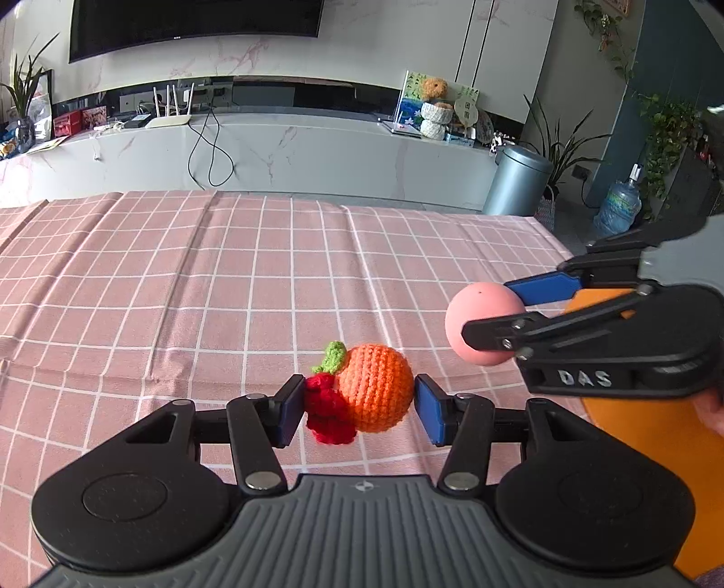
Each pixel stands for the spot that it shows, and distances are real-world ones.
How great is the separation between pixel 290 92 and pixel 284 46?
0.750ft

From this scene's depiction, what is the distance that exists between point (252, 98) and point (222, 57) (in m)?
0.26

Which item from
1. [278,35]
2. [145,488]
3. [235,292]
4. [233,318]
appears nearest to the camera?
[145,488]

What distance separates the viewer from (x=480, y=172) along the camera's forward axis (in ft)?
4.66

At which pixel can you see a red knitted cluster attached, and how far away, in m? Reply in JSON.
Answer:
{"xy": [329, 409], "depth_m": 0.120}

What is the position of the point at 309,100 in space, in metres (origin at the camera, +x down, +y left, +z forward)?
(-0.904, 0.243, 1.323)

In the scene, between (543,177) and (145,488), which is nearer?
(145,488)

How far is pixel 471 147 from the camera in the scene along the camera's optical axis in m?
1.38

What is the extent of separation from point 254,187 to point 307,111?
424 millimetres

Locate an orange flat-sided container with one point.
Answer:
[656,434]

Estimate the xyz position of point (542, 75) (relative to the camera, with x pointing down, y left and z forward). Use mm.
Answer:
(-1202, -959, 1316)

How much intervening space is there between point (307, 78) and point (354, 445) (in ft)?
4.97

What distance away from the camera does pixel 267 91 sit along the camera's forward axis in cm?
125.5

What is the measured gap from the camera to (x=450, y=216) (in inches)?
19.25

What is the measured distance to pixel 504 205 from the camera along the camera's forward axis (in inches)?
53.21

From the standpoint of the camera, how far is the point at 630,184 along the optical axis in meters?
1.62

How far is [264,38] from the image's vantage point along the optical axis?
107.4cm

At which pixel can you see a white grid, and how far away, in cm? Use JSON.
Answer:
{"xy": [181, 293], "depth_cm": 27.3}

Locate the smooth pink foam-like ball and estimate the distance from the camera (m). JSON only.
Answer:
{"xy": [480, 316], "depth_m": 0.184}

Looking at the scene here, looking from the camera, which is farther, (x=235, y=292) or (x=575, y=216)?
(x=575, y=216)

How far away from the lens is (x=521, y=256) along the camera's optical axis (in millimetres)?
428
